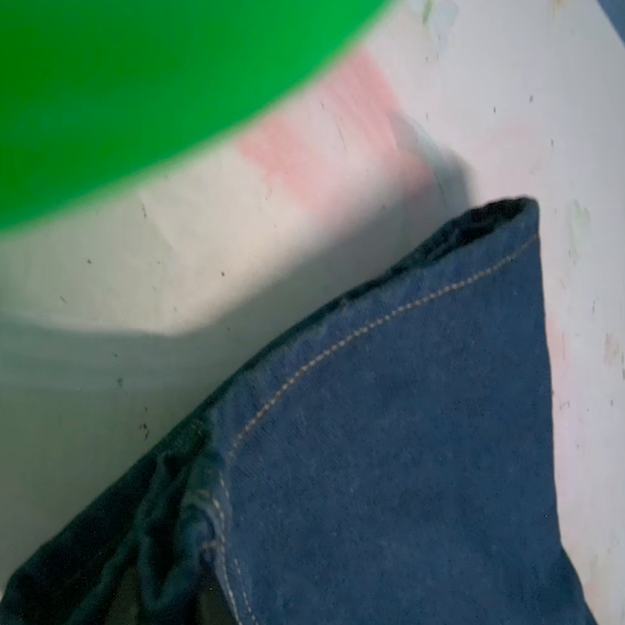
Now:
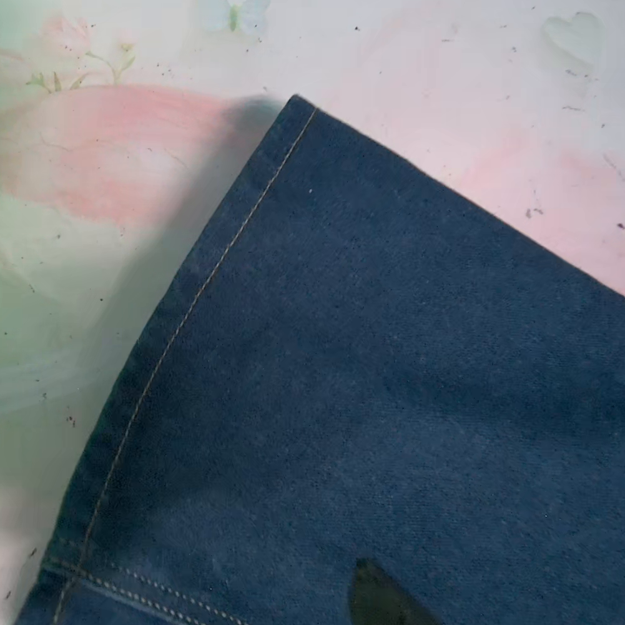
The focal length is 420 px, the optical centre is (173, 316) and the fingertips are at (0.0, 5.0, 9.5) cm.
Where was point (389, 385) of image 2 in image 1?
[454, 499]
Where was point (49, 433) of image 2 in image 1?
[108, 439]
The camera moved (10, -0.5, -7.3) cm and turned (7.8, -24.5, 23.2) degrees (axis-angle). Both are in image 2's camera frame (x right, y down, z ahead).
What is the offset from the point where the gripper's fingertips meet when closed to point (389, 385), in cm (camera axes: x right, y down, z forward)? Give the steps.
Match in image 1: (454, 499)
Lens distortion: small
Corrected for the turn = (454, 499) rotated by (-7.8, 24.5, -23.2) degrees = (1029, 442)
Shift in x = 1029 − 389 = 640 px
Pixels from centre = 1029 − 173 = 856 px
Depth = (focal length × move right − pixels from centre × move ahead) ÷ shift = (420 × 10 − 856 × (-7.3)) ÷ 640 = (4200 − (-6248.8)) ÷ 640 = 10448.8 ÷ 640 = 16.3 cm
Right of the camera ≈ 8.5 cm
Down from the camera ≈ 2.5 cm
Offset = (right, down, depth) − fingertips = (8.5, 2.5, 16.3) − (0.0, 5.0, 9.5) = (8.5, -2.5, 6.8) cm
Between the fingers? no
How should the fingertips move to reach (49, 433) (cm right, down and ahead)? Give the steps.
Match in image 1: (108, 439)
Lens distortion: small
Corrected for the turn = (108, 439) rotated by (-7.8, 24.5, -23.2) degrees = (362, 491)
Shift in x = 362 − 49 = 313 px
Pixels from centre = 362 − 173 = 189 px
Depth = (focal length × move right − pixels from centre × move ahead) ÷ shift = (420 × 10 − 189 × (-7.3)) ÷ 313 = (4200 − (-1379.7)) ÷ 313 = 5579.7 ÷ 313 = 17.8 cm
Right of the camera ≈ -5.2 cm
Down from the camera ≈ 4.6 cm
Offset = (right, down, depth) − fingertips = (-5.2, 4.6, 17.8) − (0.0, 5.0, 9.5) = (-5.2, -0.4, 8.3) cm
Between the fingers? no
